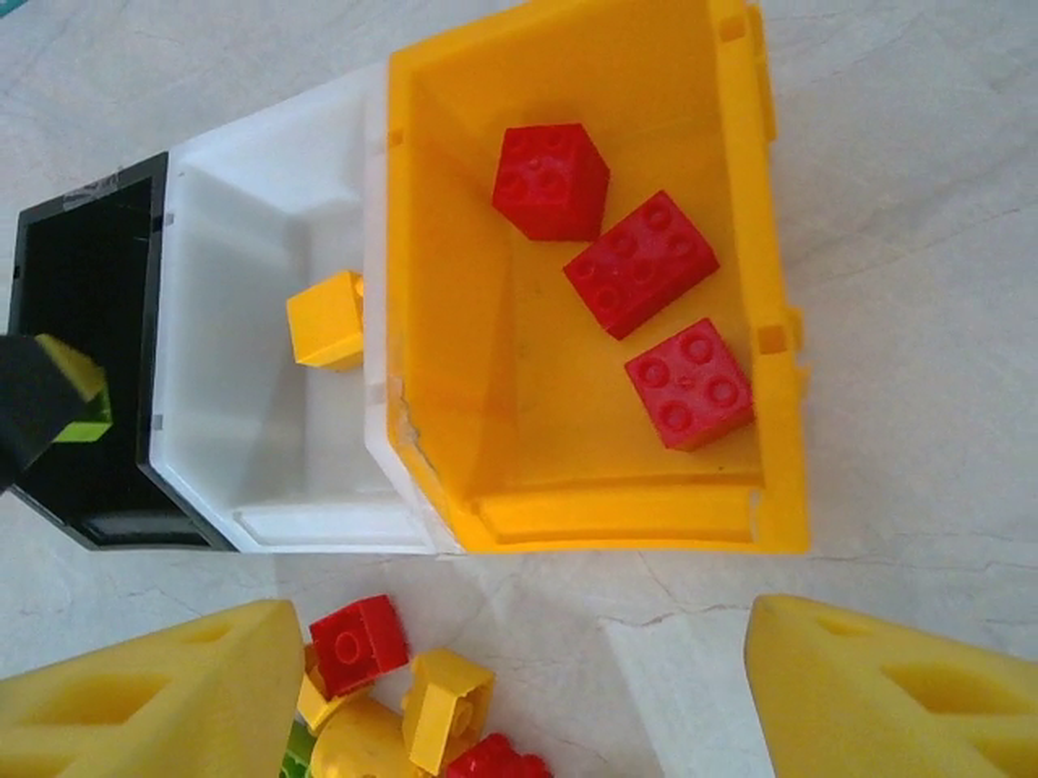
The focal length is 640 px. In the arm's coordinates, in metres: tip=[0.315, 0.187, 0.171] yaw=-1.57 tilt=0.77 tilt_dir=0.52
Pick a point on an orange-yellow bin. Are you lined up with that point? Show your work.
Orange-yellow bin: pixel (438, 324)
Spot straight below the gripper: (708, 562)
Offset right in the picture ≈ -0.078 m
Offset up in the picture ≈ 0.084 m
Picture right, in the arm's axes = (cos(yaw), sin(yaw)) = (cos(-1.57), sin(-1.57)) = (0.001, -1.000)
Picture up, in the arm's axes = (-sin(yaw), cos(yaw)) = (1.000, 0.001)
Move = offset right × picture right + offset up × picture up = -0.078 × (0.001, -1.000) + 0.084 × (1.000, 0.001) = (0.084, 0.078) m
New position = tip + move = (0.315, 0.187) + (0.084, 0.078) = (0.399, 0.265) m
Length of the move = √(0.084² + 0.078²) = 0.115 m
Lined up (within 0.02 m)? 0.115 ≥ 0.02, so no
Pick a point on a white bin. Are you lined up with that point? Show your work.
White bin: pixel (244, 243)
Spot straight below the gripper: (708, 562)
Offset right in the picture ≈ -0.199 m
Offset up in the picture ≈ 0.146 m
Picture right, in the arm's axes = (cos(yaw), sin(yaw)) = (cos(-1.57), sin(-1.57)) = (0.001, -1.000)
Picture up, in the arm's axes = (-sin(yaw), cos(yaw)) = (1.000, 0.001)
Move = offset right × picture right + offset up × picture up = -0.199 × (0.001, -1.000) + 0.146 × (1.000, 0.001) = (0.146, 0.199) m
New position = tip + move = (0.315, 0.187) + (0.146, 0.199) = (0.461, 0.386) m
Length of the move = √(0.146² + 0.199²) = 0.247 m
Lined up (within 0.02 m)? 0.247 ≥ 0.02, so no
